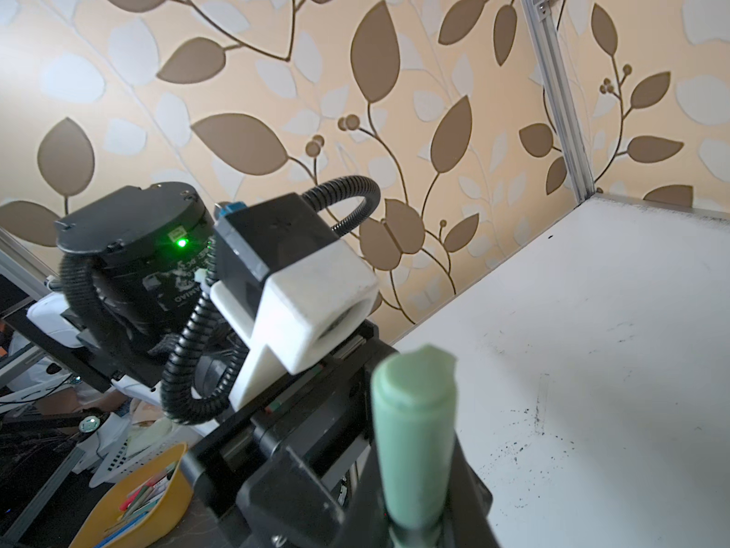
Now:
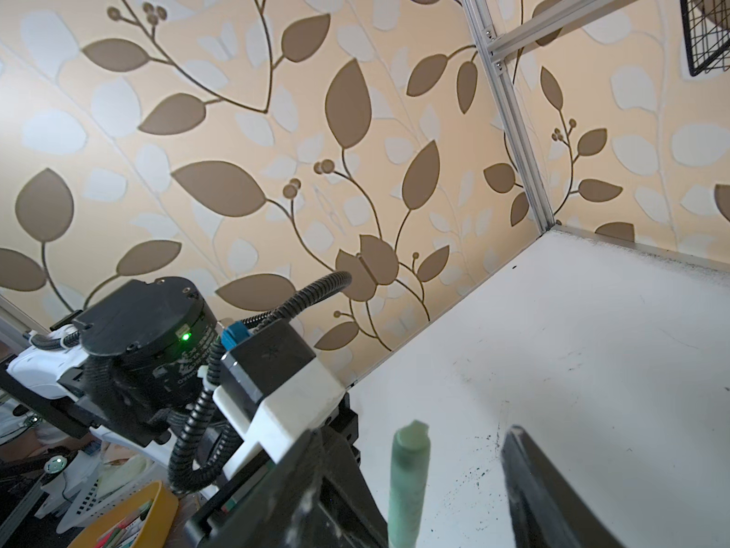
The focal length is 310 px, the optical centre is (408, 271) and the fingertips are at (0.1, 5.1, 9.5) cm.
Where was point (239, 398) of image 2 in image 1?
[241, 290]
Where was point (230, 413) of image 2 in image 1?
[231, 314]
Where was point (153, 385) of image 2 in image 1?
[146, 301]
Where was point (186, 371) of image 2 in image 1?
[184, 287]
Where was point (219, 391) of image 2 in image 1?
[217, 288]
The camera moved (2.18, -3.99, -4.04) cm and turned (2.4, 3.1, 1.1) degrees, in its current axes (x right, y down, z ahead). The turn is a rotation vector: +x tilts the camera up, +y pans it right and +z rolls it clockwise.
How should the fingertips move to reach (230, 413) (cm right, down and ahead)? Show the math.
Match in image 1: (231, 314)
Lens distortion: small, but non-square pixels can throw off triangulation
Estimated depth ≈ 13.8 cm
Right of the camera ≈ -8.0 cm
Down from the camera ≈ 5.9 cm
Offset = (right, down, depth) − fingertips = (-8.0, 5.9, 13.8) − (0.1, 5.1, 9.5) = (-8.1, 0.8, 4.3) cm
Would closing now pinch that exact spot? no
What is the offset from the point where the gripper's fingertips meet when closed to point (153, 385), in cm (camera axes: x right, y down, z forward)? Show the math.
Match in image 1: (146, 301)
Lens distortion: small, but non-square pixels can throw off triangulation
Estimated depth ≈ 19.3 cm
Right of the camera ≈ -16.0 cm
Down from the camera ≈ 6.7 cm
Offset = (right, down, depth) − fingertips = (-16.0, 6.7, 19.3) − (0.1, 5.1, 9.5) = (-16.1, 1.6, 9.8) cm
Would closing now pinch that exact spot? no
